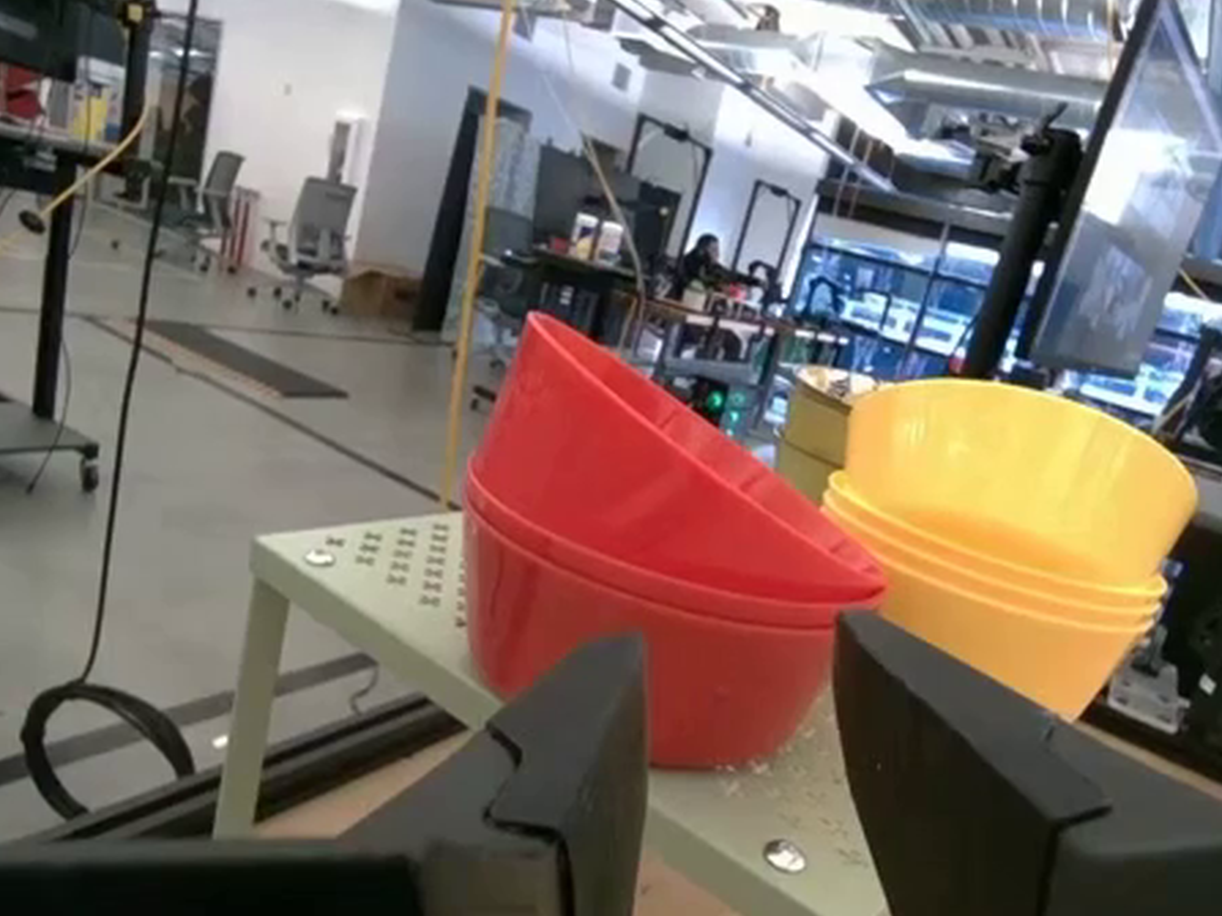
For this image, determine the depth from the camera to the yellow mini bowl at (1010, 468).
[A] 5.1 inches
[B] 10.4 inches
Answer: [B] 10.4 inches
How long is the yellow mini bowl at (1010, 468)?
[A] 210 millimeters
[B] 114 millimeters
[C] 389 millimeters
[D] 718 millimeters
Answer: [B] 114 millimeters
